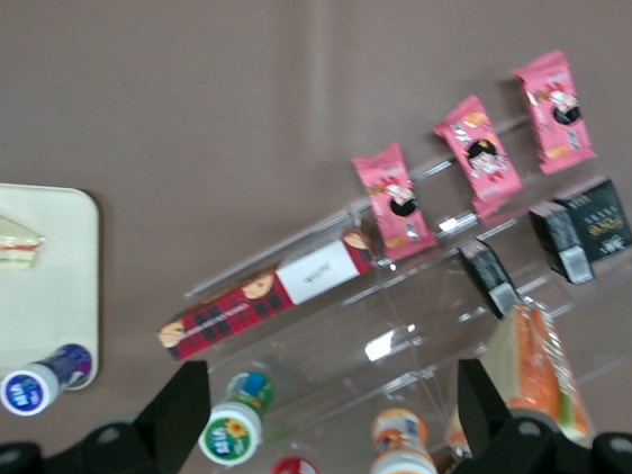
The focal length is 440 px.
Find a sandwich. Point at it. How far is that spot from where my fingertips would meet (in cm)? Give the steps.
Where the fingertips would meet: pixel (337, 364), depth ≈ 15.5 cm
Sandwich: pixel (17, 248), depth ≈ 55.7 cm
Forward = object depth - fingertip depth = 55.7 - 15.5 = 40.2 cm
Right of the fingertips ≈ -44.1 cm
Down from the fingertips ≈ -1.1 cm
Total distance = sqrt(forward^2 + right^2 + down^2) = sqrt(40.2^2 + (-44.1)^2 + (-1.1)^2) = 59.7 cm
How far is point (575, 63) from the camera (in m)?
0.520
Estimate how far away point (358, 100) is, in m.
0.530
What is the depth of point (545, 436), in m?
0.093
